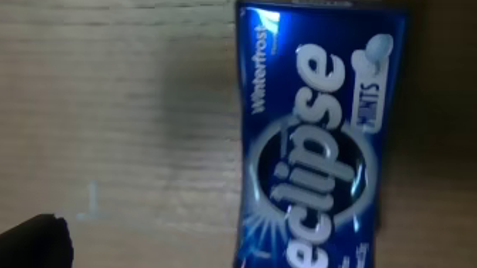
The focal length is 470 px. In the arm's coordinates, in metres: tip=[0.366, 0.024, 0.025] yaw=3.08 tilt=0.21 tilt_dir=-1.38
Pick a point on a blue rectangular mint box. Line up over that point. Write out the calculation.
Blue rectangular mint box: at (317, 155)
Spot straight below the gripper: (293, 182)
Offset right in the picture ~ 0.005 m
Offset up in the picture ~ 0.008 m
Picture right, in the arm's axes = (cos(yaw), sin(yaw)) = (cos(3.08), sin(3.08)) = (-0.998, 0.062)
Picture up, in the arm's axes = (-sin(yaw), cos(yaw)) = (-0.062, -0.998)
Move = offset right * picture right + offset up * picture up = 0.005 * (-0.998, 0.062) + 0.008 * (-0.062, -0.998) = (-0.005, -0.008) m
New position = tip + move = (0.366, 0.024) + (-0.005, -0.008) = (0.361, 0.016) m
Length of the move = sqrt((-0.005)**2 + (-0.008)**2) = 0.009 m
Already lined up (within 0.02 m)? 0.009 < 0.02, so yes
